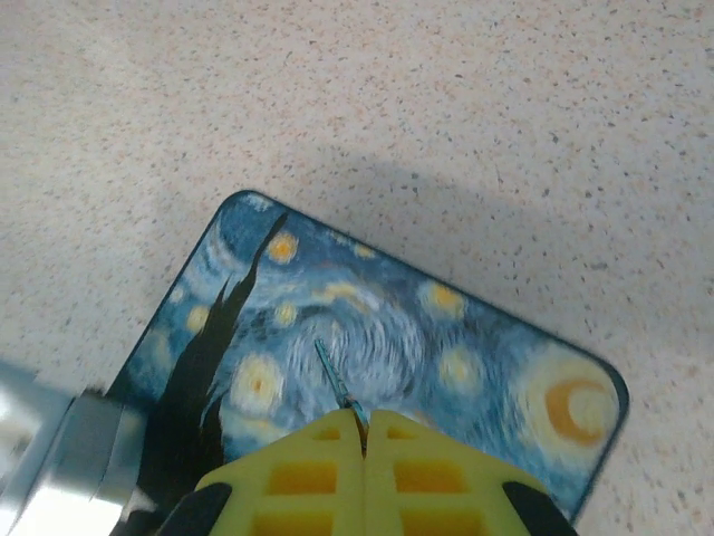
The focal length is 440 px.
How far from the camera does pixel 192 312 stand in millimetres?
184

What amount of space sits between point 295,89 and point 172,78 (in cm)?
11.2

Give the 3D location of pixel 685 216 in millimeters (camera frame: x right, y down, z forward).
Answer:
(158, -27, 208)

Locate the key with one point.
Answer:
(333,379)

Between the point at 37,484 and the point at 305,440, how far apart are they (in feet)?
0.300

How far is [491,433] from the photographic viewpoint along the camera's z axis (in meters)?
0.140

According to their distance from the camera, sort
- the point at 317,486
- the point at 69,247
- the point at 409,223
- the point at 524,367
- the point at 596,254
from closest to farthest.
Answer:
the point at 317,486, the point at 524,367, the point at 596,254, the point at 409,223, the point at 69,247

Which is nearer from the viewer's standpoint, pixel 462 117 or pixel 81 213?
pixel 462 117

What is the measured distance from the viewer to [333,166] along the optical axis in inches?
10.74

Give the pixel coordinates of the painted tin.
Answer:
[424,336]

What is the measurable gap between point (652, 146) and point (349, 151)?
164 mm

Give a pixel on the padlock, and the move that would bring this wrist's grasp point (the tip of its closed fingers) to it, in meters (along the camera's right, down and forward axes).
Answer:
(70, 452), offset (-0.083, 0.017, 0.030)

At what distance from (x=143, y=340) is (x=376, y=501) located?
160mm

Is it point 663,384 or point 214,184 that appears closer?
point 663,384

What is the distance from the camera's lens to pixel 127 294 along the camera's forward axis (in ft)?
0.962

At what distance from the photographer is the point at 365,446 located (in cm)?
7.5

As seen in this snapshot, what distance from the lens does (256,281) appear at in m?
0.180

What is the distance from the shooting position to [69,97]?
0.368 m

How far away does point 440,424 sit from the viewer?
145 millimetres

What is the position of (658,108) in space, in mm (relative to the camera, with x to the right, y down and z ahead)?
(156, -85, 225)
